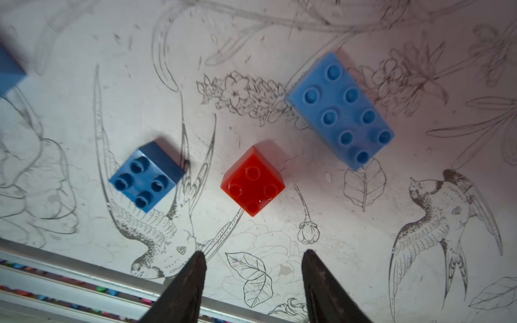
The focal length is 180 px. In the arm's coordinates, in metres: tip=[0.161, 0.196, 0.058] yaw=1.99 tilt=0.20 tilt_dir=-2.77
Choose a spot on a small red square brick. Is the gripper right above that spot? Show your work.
Small red square brick: at (252, 184)
Spot straight below the gripper: (255, 221)
Gap right in the image: about -0.003 m
Gap up in the image: about 0.028 m
Image right, in the arm's axes = (cos(yaw), sin(yaw)) = (cos(1.99), sin(1.99)) = (-0.407, 0.913)
Image up, in the arm's axes = (-sin(yaw), cos(yaw)) = (-0.913, -0.407)
Move = gap right * image right + gap up * image up = -0.003 * (-0.407, 0.913) + 0.028 * (-0.913, -0.407) = (-0.024, -0.014) m
Goal = tip + move = (0.161, 0.196) + (-0.024, -0.014) = (0.137, 0.182) m
Distance to move = sqrt((-0.024)^2 + (-0.014)^2) = 0.028 m
Lined up (within 0.02 m)? 0.028 >= 0.02, so no
